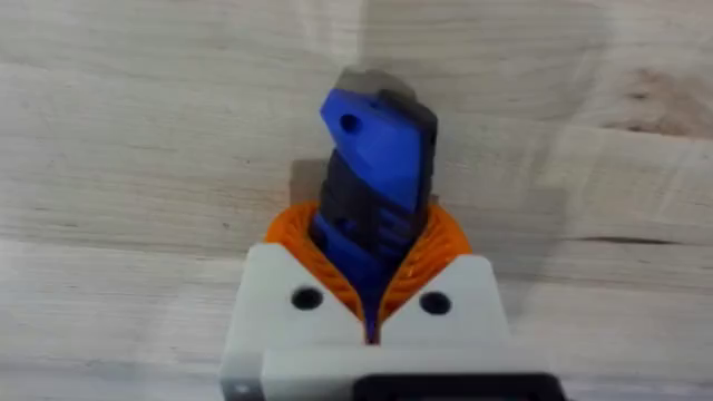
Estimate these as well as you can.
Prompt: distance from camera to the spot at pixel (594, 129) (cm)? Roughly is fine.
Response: 18 centimetres

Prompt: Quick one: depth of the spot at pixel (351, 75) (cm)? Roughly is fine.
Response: 17 centimetres

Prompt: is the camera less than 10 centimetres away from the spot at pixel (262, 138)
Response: No

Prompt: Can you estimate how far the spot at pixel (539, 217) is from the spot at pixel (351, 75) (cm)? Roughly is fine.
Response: 12 centimetres

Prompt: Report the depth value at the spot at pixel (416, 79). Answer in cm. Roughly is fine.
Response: 17 centimetres

